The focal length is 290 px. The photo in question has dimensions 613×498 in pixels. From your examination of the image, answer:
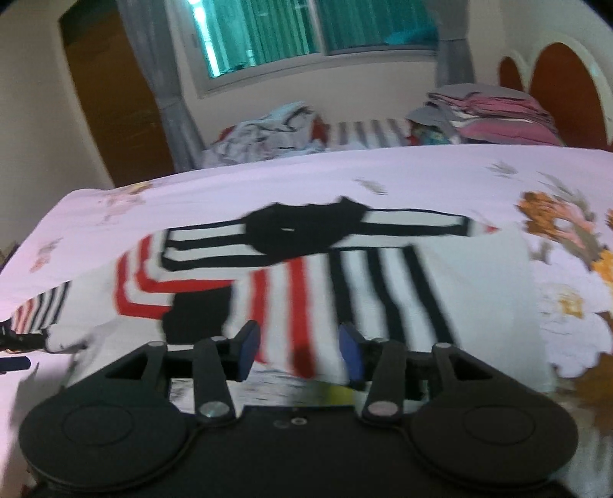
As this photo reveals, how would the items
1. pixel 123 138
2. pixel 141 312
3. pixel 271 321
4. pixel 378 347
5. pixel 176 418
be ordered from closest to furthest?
1. pixel 176 418
2. pixel 378 347
3. pixel 271 321
4. pixel 141 312
5. pixel 123 138

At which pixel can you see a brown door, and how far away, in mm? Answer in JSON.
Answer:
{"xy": [111, 95], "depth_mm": 1576}

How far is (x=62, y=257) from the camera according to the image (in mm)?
438

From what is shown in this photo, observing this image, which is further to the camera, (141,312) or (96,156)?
(96,156)

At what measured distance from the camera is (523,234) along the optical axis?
0.248 metres

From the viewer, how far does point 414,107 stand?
4.900 feet

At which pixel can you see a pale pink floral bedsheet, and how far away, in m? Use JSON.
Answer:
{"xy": [383, 172], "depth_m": 0.402}

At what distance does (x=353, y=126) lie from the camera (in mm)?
1516

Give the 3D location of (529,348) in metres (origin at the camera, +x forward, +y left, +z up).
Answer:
(0.154, -0.169, -0.065)

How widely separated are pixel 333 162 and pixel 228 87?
1.596m

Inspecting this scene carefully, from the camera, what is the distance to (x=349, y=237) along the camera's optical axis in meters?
0.305

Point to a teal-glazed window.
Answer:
(290,34)

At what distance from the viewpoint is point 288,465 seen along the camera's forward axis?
0.137 feet

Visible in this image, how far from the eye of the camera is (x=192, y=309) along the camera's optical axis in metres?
0.265

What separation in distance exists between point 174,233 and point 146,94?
1.921m

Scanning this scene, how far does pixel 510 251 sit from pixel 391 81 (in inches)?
65.28

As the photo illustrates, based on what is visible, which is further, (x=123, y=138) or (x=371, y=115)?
(x=123, y=138)

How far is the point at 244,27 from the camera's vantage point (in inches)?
54.50

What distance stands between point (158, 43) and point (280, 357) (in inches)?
80.86

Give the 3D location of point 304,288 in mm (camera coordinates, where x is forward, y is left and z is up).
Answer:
(243, -2, -23)
